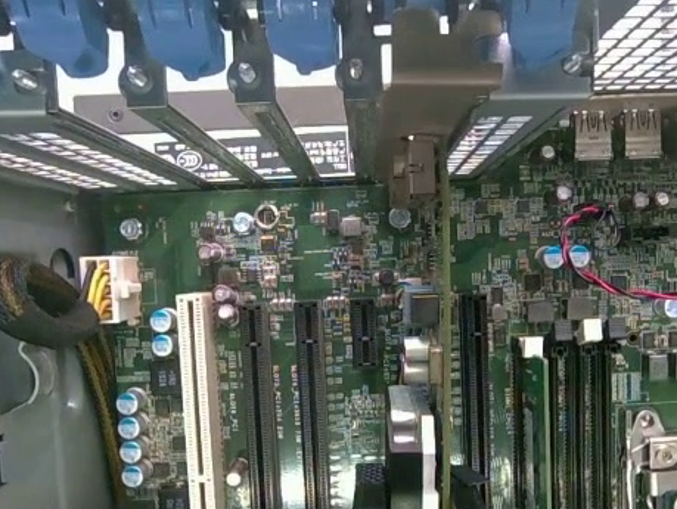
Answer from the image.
**Question:** Does the point at x=527, y=443 appear closer to the camera than the latches at pixel x=304, y=5 in this picture?
[1] Yes [2] No
**Answer:** [2]

**Question:** which is deeper the point at x=295, y=114 or the point at x=561, y=375
[1] the point at x=561, y=375 [2] the point at x=295, y=114
**Answer:** [1]

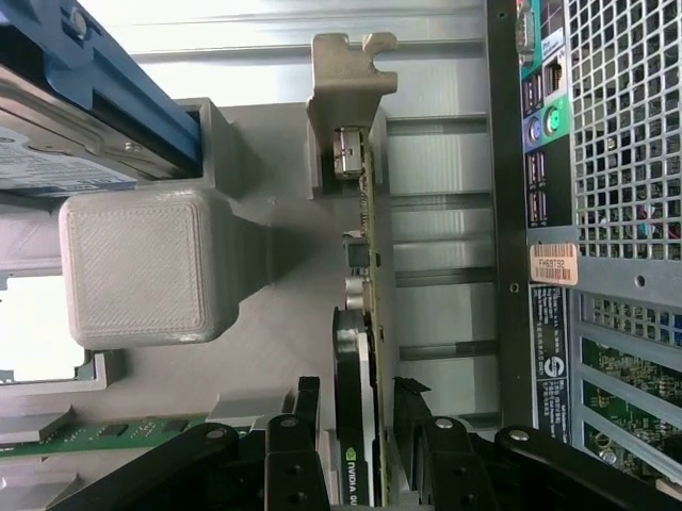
**Question:** Does the point at x=161, y=93 appear closer to the camera than the tray at pixel x=276, y=352 in this picture?
[1] Yes [2] No
**Answer:** [1]

**Question:** which is deeper the point at x=123, y=94 or the point at x=542, y=275
[1] the point at x=123, y=94 [2] the point at x=542, y=275
**Answer:** [2]

